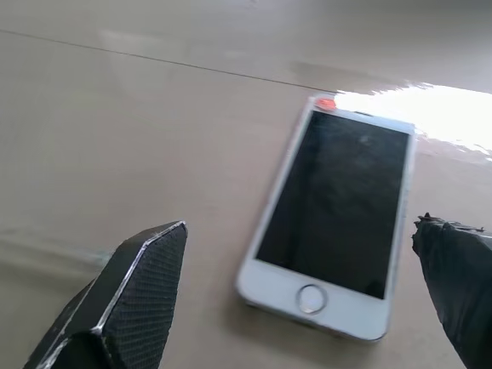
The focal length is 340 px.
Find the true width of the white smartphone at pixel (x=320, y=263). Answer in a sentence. The white smartphone at pixel (x=320, y=263) measures 5.8 centimetres across.
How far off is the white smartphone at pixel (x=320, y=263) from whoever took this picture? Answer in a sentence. The white smartphone at pixel (x=320, y=263) is at a depth of 13.3 centimetres.
